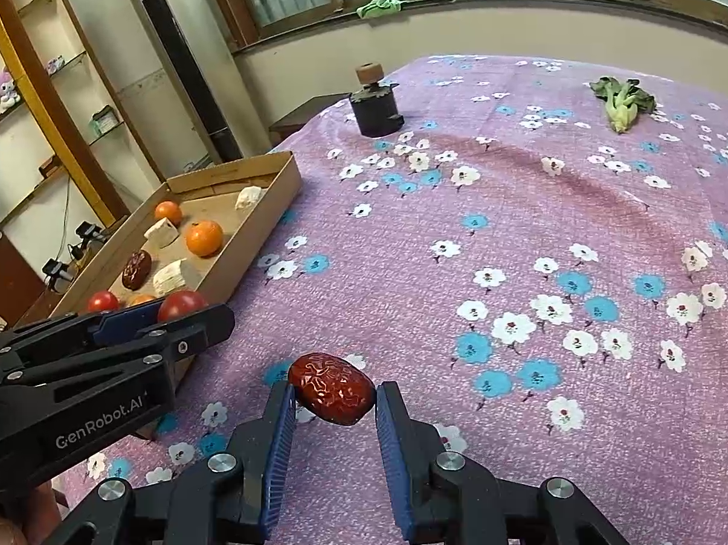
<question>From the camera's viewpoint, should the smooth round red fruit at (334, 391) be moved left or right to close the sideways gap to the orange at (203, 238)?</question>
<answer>left</answer>
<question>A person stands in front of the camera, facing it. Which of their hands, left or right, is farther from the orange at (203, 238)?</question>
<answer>left</answer>
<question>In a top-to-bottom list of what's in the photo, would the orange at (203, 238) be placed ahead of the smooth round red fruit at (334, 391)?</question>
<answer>yes</answer>
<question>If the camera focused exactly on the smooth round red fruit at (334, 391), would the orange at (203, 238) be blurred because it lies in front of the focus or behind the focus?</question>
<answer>behind the focus</answer>
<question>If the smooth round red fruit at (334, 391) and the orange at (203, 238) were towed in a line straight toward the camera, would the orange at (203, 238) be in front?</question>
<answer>no</answer>
